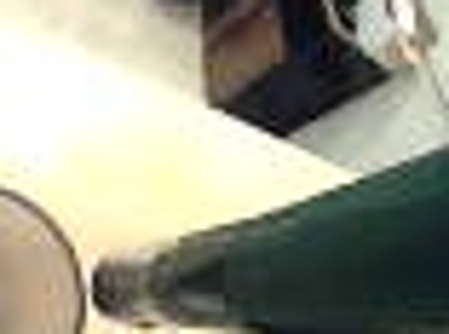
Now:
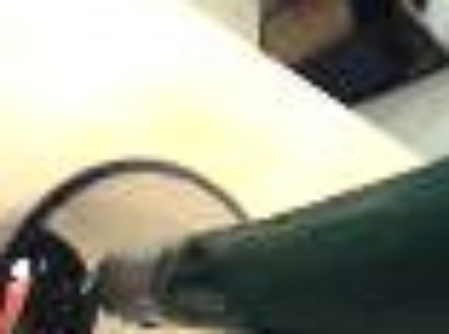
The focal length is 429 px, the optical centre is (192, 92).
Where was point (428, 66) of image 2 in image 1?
[363, 82]
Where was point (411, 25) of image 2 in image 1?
[343, 47]
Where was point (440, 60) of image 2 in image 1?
[374, 76]
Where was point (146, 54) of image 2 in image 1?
[60, 104]
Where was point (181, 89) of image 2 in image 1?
[93, 132]
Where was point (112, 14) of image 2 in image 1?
[26, 71]
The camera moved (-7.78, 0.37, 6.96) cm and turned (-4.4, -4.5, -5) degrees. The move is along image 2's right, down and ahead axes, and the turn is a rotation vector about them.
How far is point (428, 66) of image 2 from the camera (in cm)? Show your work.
Same point in image 1: (363, 82)
Lens distortion: too large to triangulate
Depth ≈ 160.8 cm
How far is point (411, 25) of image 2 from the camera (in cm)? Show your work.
Same point in image 1: (343, 47)
Lens distortion: too large to triangulate
Depth ≈ 147.8 cm
